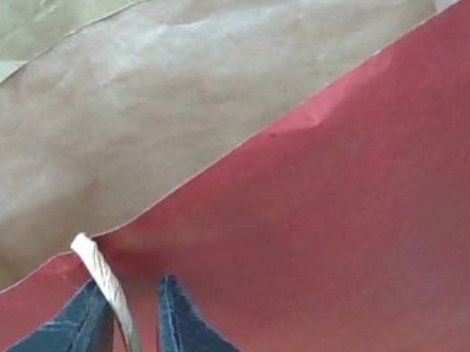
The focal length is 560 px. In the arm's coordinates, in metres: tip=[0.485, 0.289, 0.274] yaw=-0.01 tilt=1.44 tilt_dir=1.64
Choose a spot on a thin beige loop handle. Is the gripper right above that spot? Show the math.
Thin beige loop handle: pixel (84, 247)
Spot straight below the gripper: (134, 288)
Gap right in the image ≈ 0.001 m
Gap up in the image ≈ 0.001 m
Image right, in the arm's axes = (cos(yaw), sin(yaw)) = (cos(-0.01), sin(-0.01)) = (1.000, -0.010)
Image up, in the arm's axes = (-sin(yaw), cos(yaw)) = (0.010, 1.000)
Move = gap right × image right + gap up × image up = 0.001 × (1.000, -0.010) + 0.001 × (0.010, 1.000) = (0.001, 0.001) m
New position = tip + move = (0.485, 0.289) + (0.001, 0.001) = (0.486, 0.290) m
Length of the move = √(0.001² + 0.001²) = 0.001 m
Lined up (within 0.02 m)? 0.001 < 0.02, so yes
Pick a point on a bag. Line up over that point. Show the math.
Bag: pixel (369, 231)
Spot straight below the gripper: (134, 288)
Gap right in the image ≈ 0.058 m
Gap up in the image ≈ 0.014 m
Image right, in the arm's axes = (cos(yaw), sin(yaw)) = (cos(-0.01), sin(-0.01)) = (1.000, -0.010)
Image up, in the arm's axes = (-sin(yaw), cos(yaw)) = (0.010, 1.000)
Move = gap right × image right + gap up × image up = 0.058 × (1.000, -0.010) + 0.014 × (0.010, 1.000) = (0.058, 0.013) m
New position = tip + move = (0.485, 0.289) + (0.058, 0.013) = (0.543, 0.302) m
Length of the move = √(0.058² + 0.013²) = 0.059 m
Already lined up (within 0.02 m)? 0.059 ≥ 0.02, so no
